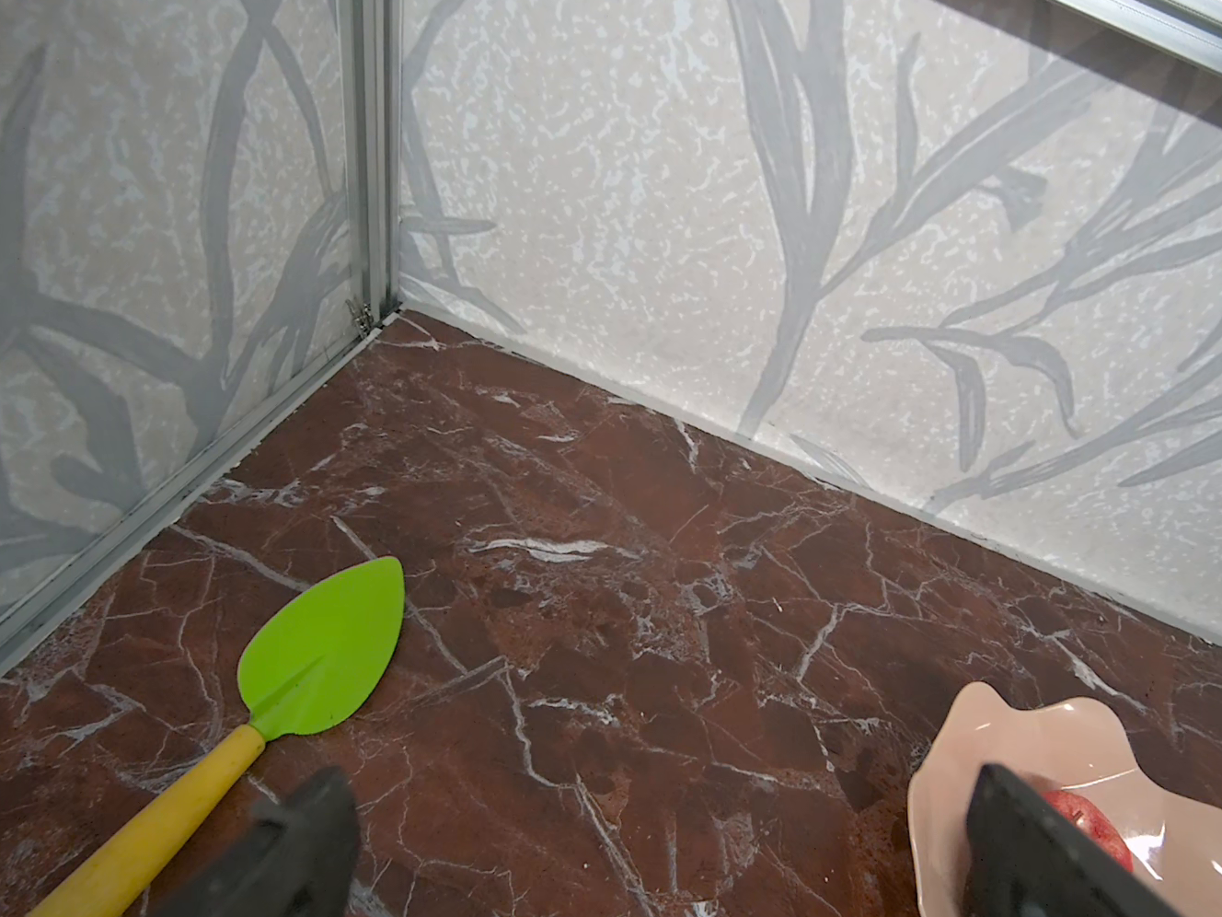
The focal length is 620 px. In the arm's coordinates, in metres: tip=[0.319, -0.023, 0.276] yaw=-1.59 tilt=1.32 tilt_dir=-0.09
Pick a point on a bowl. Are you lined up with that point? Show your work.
Bowl: pixel (1059, 745)
Where the gripper would land if lowered vertically: below the picture
Error right in the picture ≈ 0.344 m
Error up in the picture ≈ 0.147 m
Picture right, in the arm's axes = (cos(yaw), sin(yaw)) = (cos(-1.59), sin(-1.59)) = (-0.019, -1.000)
Picture up, in the arm's axes = (-sin(yaw), cos(yaw)) = (1.000, -0.019)
Move = error right · picture right + error up · picture up = 0.344 · (-0.019, -1.000) + 0.147 · (1.000, -0.019) = (0.140, -0.347) m
Target = tip + move = (0.319, -0.023) + (0.140, -0.347) = (0.459, -0.370) m
Length of the move = √(0.140² + (-0.347)²) = 0.374 m
Lined up (within 0.02 m)? 0.374 ≥ 0.02, so no
